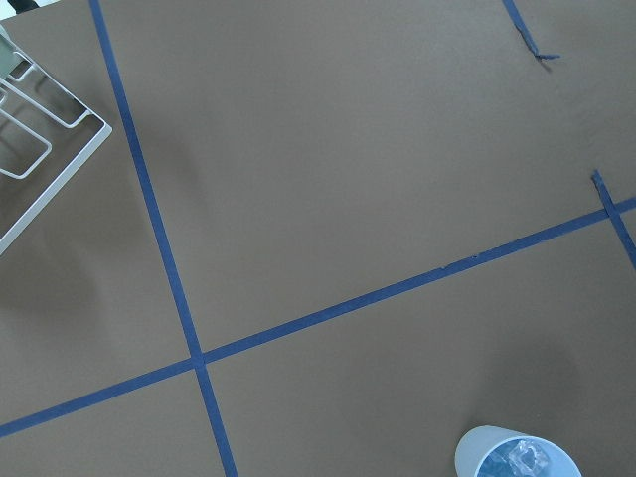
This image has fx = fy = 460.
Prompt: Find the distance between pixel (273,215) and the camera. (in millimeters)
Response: 432 millimeters

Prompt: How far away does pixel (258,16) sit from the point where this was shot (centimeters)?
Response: 47.1 centimeters

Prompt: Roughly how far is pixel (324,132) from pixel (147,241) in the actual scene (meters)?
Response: 0.196 meters

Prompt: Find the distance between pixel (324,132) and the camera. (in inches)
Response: 17.5 inches

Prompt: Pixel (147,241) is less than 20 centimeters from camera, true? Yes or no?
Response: no

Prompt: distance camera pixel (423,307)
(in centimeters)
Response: 41.3 centimeters

